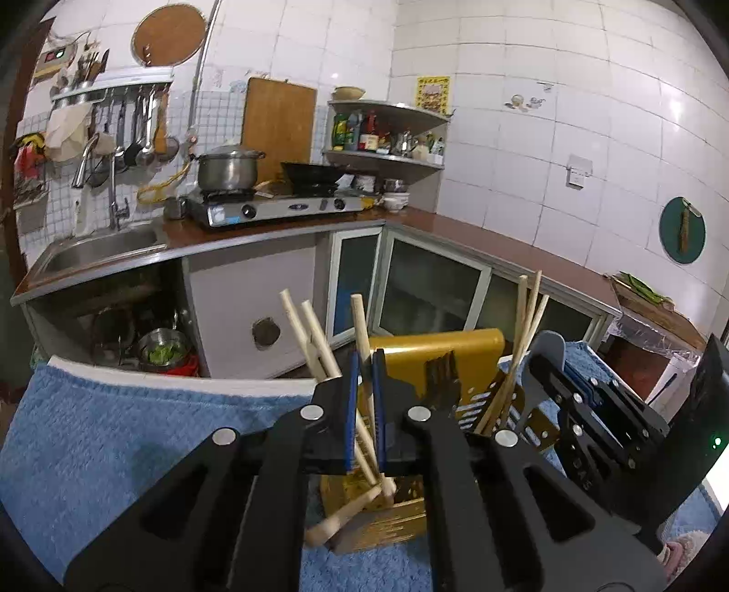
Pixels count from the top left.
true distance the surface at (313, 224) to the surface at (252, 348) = 56 centimeters
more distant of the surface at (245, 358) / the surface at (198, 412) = the surface at (245, 358)
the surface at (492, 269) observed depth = 100 centimeters
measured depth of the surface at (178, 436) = 21 centimeters
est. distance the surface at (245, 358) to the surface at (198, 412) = 88 centimeters
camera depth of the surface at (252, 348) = 108 centimeters
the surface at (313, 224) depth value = 102 centimeters
